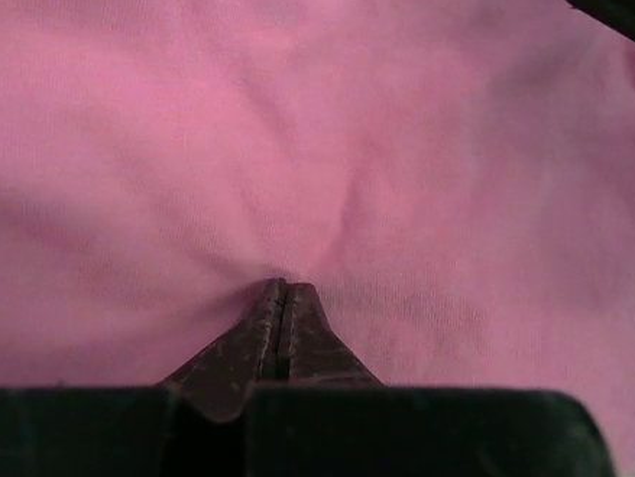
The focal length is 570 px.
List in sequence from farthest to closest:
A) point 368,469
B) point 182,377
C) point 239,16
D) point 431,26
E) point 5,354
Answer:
point 431,26 → point 239,16 → point 5,354 → point 182,377 → point 368,469

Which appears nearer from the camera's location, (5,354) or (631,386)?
(5,354)

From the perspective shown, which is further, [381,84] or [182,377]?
[381,84]

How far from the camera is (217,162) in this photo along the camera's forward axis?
0.145 metres

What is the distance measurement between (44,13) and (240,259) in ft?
0.240

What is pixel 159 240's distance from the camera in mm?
135

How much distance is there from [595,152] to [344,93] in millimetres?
92

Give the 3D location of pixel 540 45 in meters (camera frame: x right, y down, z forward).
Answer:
(0.073, -0.063, 0.184)

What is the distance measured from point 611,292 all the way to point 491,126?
0.067m

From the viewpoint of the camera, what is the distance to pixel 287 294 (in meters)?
0.136

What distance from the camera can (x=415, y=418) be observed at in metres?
0.034

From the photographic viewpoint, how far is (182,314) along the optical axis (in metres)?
0.140

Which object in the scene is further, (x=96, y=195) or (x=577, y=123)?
(x=577, y=123)

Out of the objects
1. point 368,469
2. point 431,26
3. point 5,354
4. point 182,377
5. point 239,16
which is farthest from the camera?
point 431,26

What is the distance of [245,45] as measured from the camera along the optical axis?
149 millimetres

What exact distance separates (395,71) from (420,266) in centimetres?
5.8

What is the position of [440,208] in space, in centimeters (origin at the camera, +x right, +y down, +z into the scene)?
(3.7, -0.9, 17.2)

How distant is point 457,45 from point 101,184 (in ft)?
0.375

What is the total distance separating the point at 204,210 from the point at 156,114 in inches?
1.02

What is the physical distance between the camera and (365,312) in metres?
0.160

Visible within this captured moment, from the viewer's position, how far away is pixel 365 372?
0.291ft

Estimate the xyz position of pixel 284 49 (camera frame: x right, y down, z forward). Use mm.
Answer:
(-9, -51, 153)

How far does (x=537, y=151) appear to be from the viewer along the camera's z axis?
7.30 inches
